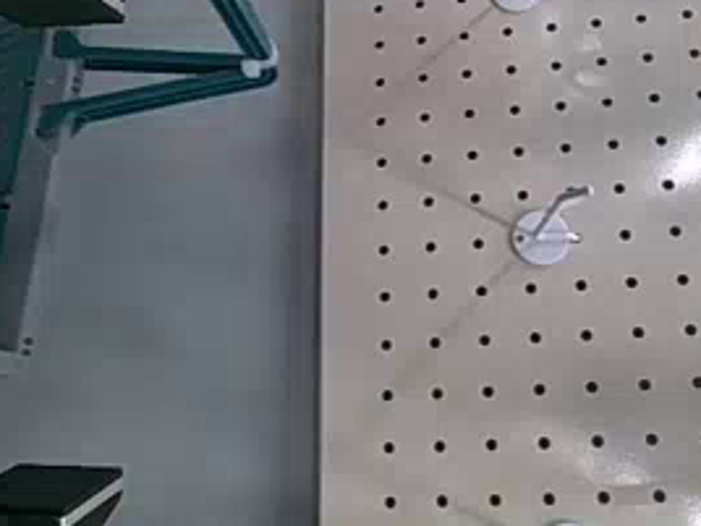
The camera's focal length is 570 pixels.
how far away is the spot at 550,124 from the camera in this shot
A rough figure will do.
The z-distance from the camera to the spot at 550,124 is 0.34 m.
How far is the spot at 440,194 from me, looking through this camera? A rough figure will do.
The range from the camera to the spot at 440,194 is 0.35 m.
Compared with the spot at 56,325, is the spot at 561,451 farther from the camera? (yes/no)
No
